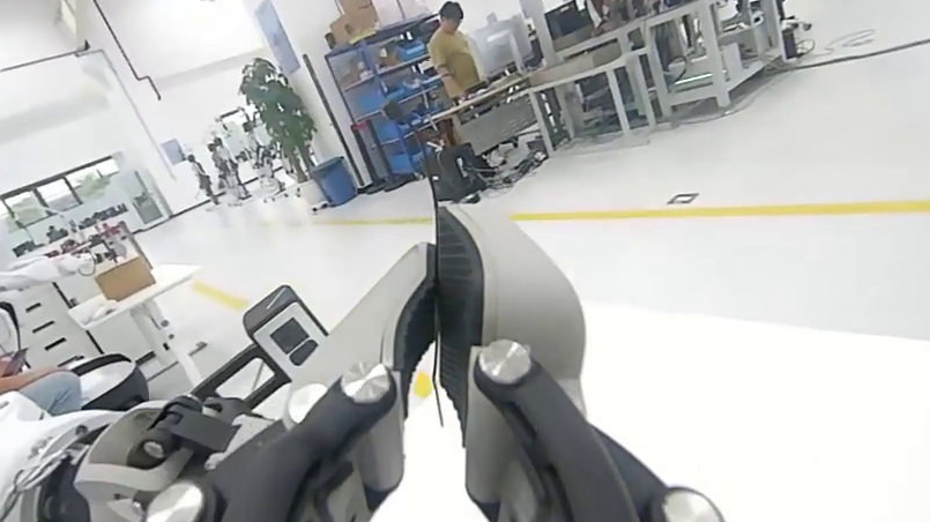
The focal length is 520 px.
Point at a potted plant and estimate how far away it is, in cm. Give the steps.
Position in the image: (268, 94)
Opposite edges: (249, 64), (315, 163)
Apparent size = √((315 − 249)² + (163 − 64)²) = 119 px
Real size ≈ 130.5 cm
Distance = focal length × real size / apparent size = 520 × 130.5 / 119 = 570.3 cm
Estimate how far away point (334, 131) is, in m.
5.48
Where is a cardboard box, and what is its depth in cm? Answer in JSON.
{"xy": [125, 280], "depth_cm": 272.9}
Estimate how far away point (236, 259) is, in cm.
518.9
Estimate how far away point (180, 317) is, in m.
4.11
